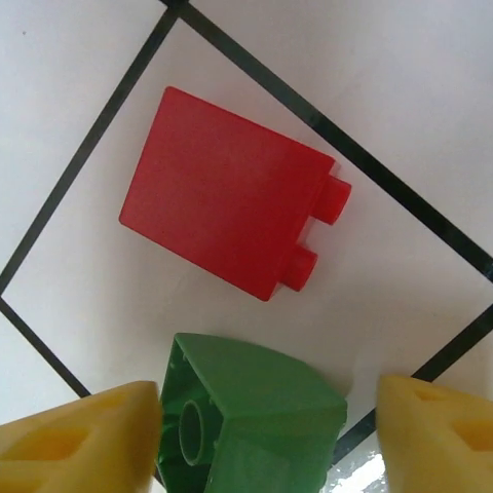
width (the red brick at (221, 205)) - 3.8 cm.
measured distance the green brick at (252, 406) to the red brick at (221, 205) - 4.0 cm.
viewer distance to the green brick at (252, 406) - 7.6 cm.
